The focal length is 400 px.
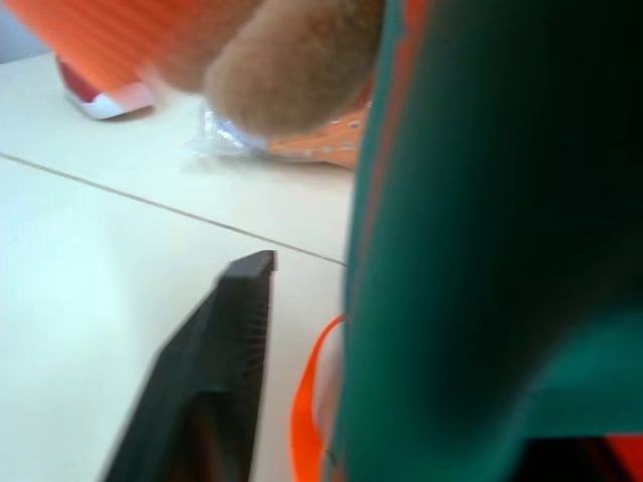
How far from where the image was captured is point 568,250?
0.048m

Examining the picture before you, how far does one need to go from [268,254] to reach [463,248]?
0.188 ft

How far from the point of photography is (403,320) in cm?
6.4

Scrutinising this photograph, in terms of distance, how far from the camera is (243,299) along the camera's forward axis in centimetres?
7.8

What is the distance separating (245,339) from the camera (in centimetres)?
7.1

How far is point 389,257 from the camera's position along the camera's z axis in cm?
6.8

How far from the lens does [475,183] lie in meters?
0.051

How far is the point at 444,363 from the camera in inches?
2.23

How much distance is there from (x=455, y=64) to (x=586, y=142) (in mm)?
18

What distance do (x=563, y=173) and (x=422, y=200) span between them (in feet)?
0.064

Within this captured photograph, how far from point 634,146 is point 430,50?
25 millimetres

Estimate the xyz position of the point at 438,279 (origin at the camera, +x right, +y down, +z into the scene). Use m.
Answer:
(0.018, 0.006, 0.058)

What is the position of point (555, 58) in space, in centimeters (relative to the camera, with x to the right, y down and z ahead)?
(2.7, -2.0, 4.4)

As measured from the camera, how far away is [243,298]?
7.9cm

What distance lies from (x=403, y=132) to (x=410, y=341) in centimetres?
3.3

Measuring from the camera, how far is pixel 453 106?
0.168 ft

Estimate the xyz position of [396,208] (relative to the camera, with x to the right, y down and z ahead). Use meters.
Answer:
(0.013, -0.005, 0.065)
